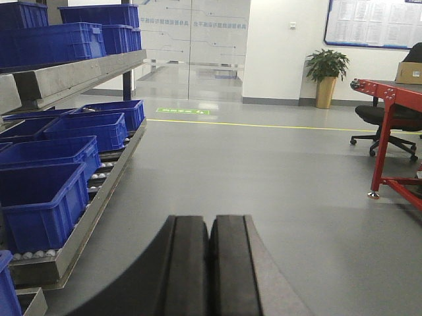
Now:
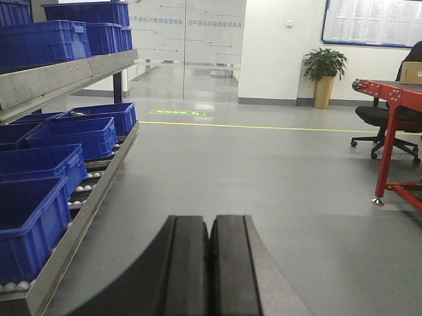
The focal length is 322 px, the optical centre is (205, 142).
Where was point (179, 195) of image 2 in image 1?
[185, 187]
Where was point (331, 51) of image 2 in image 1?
[333, 52]
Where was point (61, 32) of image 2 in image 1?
[81, 33]
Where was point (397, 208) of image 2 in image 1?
[391, 201]
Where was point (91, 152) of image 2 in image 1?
[104, 144]
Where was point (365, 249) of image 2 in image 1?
[359, 236]
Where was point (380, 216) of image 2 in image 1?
[376, 209]
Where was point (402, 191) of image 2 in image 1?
[396, 185]
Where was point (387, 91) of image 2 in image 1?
[382, 90]
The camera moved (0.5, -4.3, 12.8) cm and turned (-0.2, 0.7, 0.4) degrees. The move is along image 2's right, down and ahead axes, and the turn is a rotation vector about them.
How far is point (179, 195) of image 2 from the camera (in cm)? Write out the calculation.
In image 1: (185, 187)
Lens distortion: small
With the camera's turn undone = (185, 187) rotated by (0.2, -0.7, -0.4) degrees = (181, 186)
Parallax in y = 186 - 195 = -9 px, too small to triangulate
Depth ≈ 217.4 cm
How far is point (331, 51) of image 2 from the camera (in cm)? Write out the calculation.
In image 1: (333, 52)
Lens distortion: small
With the camera's turn undone = (333, 52) rotated by (0.2, -0.7, -0.4) degrees = (328, 50)
Parallax in x = 328 - 331 = -3 px, too small to triangulate
Depth ≈ 529.7 cm
